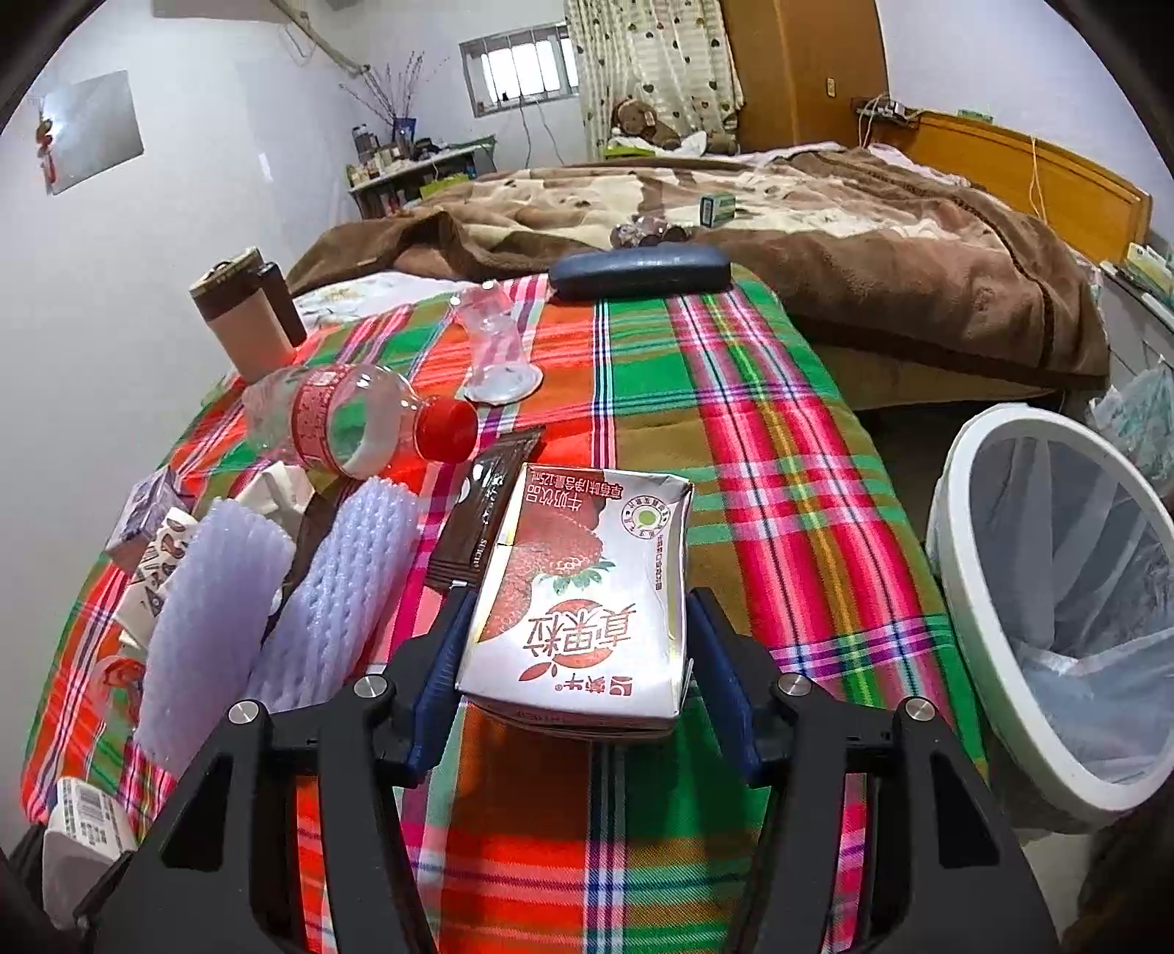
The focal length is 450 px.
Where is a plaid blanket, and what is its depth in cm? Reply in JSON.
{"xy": [540, 842], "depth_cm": 9.6}
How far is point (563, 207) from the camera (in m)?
0.843
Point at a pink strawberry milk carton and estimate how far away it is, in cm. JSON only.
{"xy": [577, 634], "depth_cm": 9.6}
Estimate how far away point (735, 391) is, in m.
0.216
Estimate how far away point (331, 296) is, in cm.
65.8
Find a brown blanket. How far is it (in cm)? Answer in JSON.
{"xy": [882, 260], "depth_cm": 47.1}
